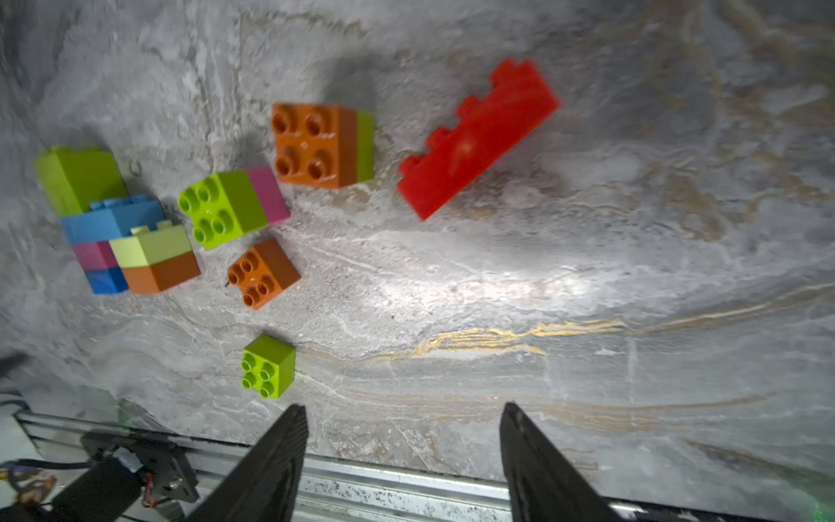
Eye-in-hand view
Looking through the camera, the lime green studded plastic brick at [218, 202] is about 6.0 in away.
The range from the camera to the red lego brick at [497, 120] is 4.2 in.
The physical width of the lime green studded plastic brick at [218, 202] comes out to 1.4 in.
